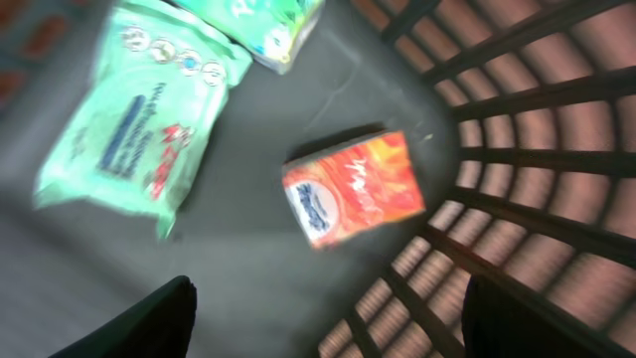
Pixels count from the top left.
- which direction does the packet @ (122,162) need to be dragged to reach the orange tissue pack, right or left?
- right
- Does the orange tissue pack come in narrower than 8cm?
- yes
